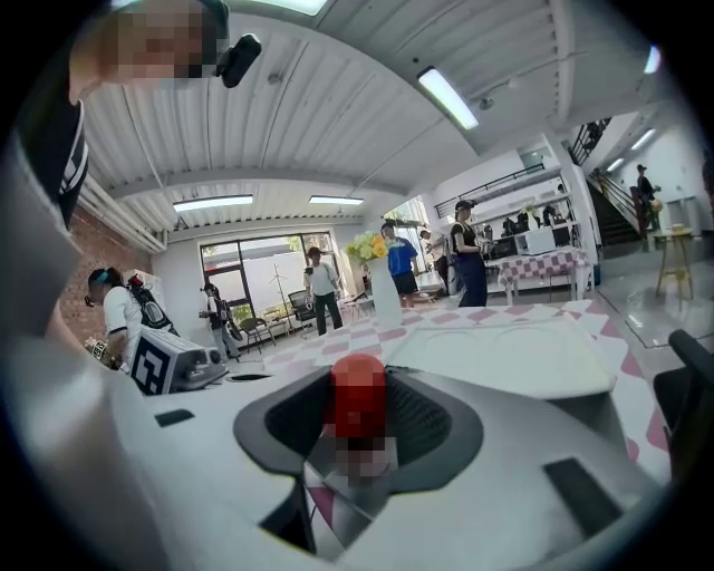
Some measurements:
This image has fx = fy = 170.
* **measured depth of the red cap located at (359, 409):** 8.2 centimeters
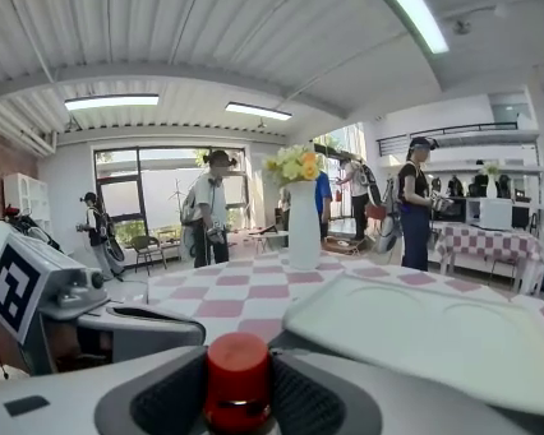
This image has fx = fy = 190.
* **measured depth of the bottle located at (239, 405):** 6.8 centimeters
